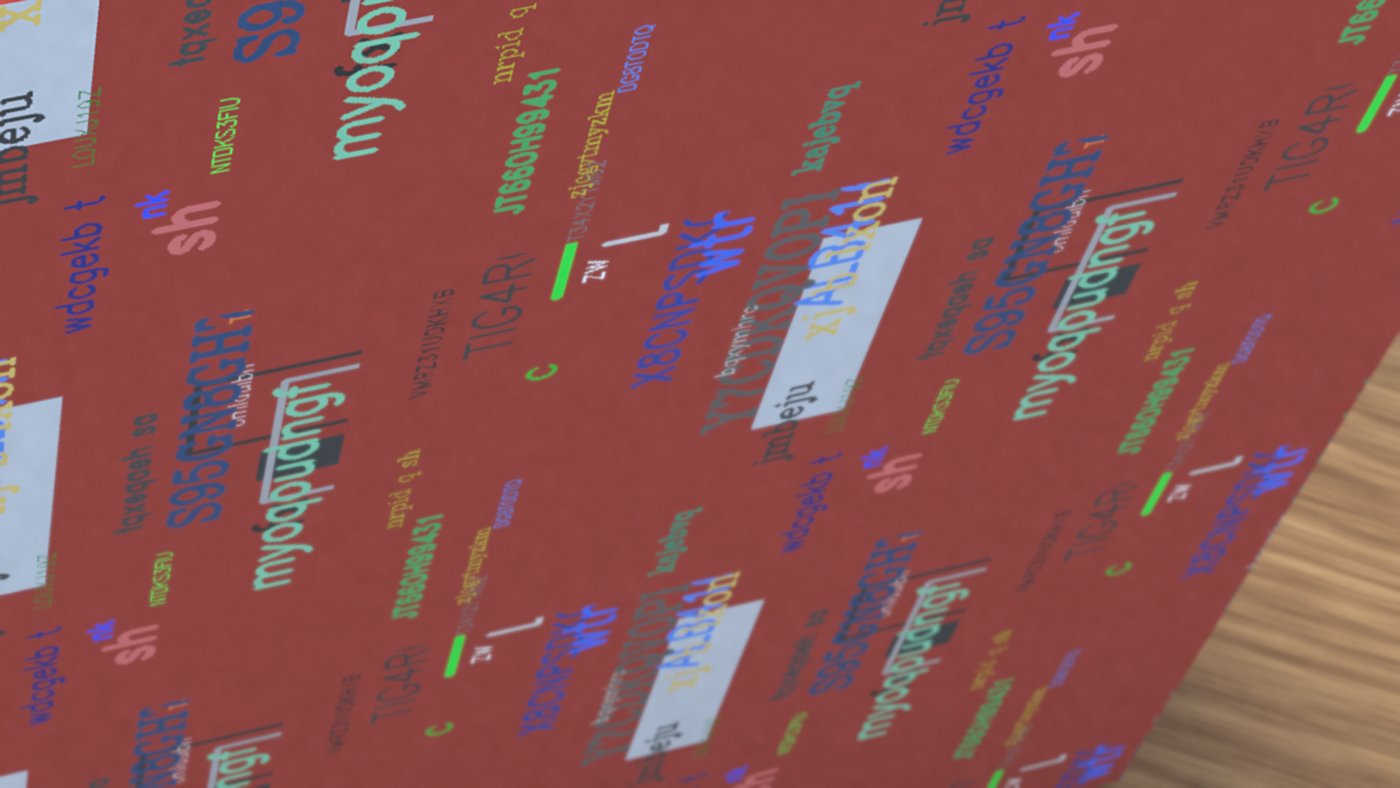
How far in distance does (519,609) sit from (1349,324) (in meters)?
0.11

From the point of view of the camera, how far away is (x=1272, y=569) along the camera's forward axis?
0.71 metres

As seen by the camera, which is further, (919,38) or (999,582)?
(999,582)

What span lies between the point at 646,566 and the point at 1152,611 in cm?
10.1

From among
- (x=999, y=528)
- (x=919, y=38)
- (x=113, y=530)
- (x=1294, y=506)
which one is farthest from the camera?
(x=1294, y=506)

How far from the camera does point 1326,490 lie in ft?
2.36

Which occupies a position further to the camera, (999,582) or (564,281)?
(999,582)

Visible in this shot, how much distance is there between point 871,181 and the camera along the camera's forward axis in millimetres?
479

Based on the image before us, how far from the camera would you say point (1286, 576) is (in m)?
0.71

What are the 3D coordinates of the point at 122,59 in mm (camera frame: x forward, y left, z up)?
(408, 53, 31)

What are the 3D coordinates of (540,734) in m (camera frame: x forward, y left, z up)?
(0.591, 0.021, -0.045)

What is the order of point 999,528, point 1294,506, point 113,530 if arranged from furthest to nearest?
point 1294,506, point 999,528, point 113,530

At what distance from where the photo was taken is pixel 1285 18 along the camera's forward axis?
477 millimetres

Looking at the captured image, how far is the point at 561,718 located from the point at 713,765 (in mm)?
41

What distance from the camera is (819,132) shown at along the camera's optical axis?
1.527 ft

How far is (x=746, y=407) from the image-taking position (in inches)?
20.49

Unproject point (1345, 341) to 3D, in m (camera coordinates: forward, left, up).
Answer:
(0.561, -0.081, 0.007)

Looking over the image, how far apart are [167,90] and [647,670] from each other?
0.18 meters

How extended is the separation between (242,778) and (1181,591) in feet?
0.45

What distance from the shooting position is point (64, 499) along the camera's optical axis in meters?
0.48

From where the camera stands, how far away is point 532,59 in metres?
0.43

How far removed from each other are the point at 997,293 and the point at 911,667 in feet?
0.36

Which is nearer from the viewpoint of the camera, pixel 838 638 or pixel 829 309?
pixel 829 309
